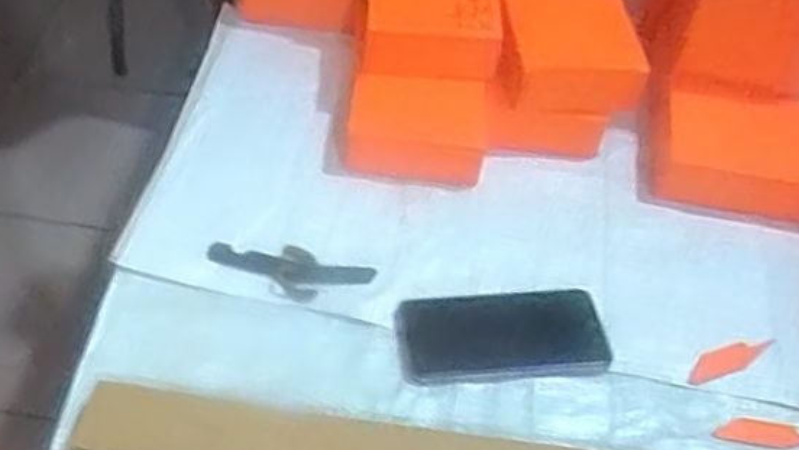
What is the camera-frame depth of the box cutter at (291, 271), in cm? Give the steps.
Edge pixels: (215, 242), (367, 285)
Real span parallel to the image plane: about 13.5 cm
Apparent span = sqrt((367 - 215)^2 + (285 - 242)^2) = 158 px
Focal length: about 870 px
Depth = focal length * real span / apparent span = 870 * 13.5 / 158 = 74.3 cm
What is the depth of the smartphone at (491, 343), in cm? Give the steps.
Edge pixels: (396, 342), (604, 330)
Real span parallel to the image plane: about 16.9 cm
Apparent span = sqrt((604 - 396)^2 + (342 - 330)^2) = 208 px
Depth = focal length * real span / apparent span = 870 * 16.9 / 208 = 70.7 cm
